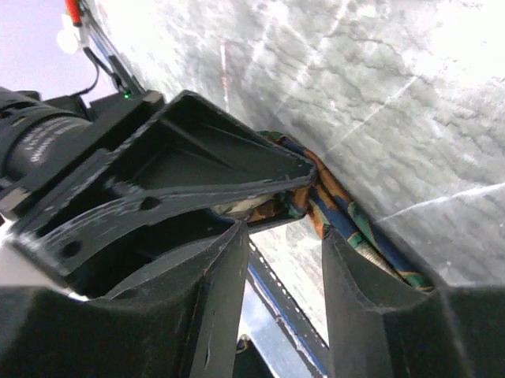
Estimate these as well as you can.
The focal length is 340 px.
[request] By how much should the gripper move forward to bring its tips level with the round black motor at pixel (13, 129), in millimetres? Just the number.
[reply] 47
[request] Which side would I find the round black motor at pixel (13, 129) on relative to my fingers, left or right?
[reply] left
